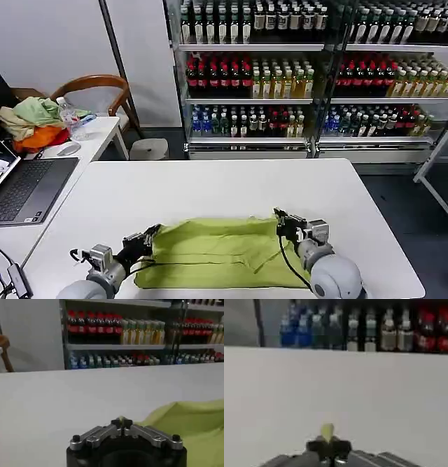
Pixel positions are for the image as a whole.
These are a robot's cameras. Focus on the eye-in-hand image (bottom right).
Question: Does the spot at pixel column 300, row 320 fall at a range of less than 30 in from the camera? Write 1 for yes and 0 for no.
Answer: 0

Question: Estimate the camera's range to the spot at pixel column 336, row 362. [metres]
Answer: around 0.531 m

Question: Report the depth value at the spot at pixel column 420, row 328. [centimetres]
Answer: around 126.8 cm

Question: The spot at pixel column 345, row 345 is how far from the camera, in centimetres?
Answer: around 137.0 cm

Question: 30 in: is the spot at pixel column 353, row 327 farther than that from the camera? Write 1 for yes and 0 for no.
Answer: 1

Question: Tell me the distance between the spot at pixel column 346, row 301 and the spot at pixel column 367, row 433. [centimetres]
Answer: around 117.0 cm

